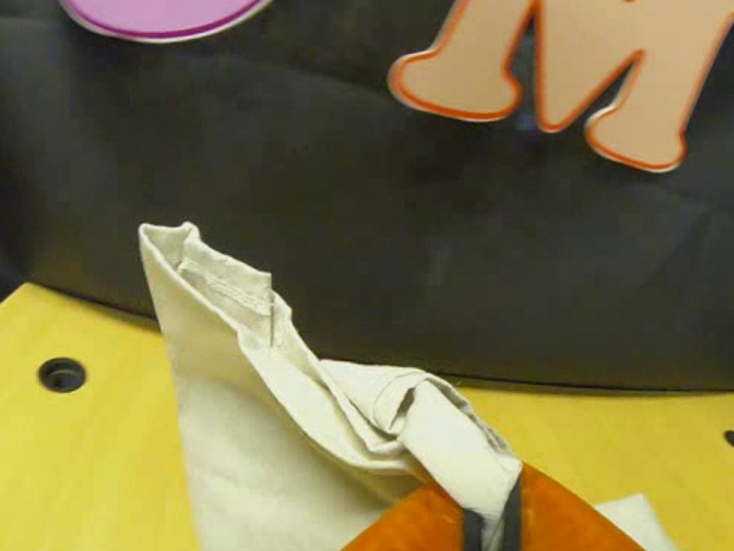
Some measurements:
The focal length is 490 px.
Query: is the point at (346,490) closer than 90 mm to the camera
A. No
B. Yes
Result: A. No
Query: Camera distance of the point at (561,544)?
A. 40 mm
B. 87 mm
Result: B. 87 mm
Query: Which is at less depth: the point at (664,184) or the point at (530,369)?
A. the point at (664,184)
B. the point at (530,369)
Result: A. the point at (664,184)
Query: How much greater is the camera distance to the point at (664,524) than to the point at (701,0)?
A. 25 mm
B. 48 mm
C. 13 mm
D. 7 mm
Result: B. 48 mm
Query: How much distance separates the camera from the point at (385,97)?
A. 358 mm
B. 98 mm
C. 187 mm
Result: A. 358 mm
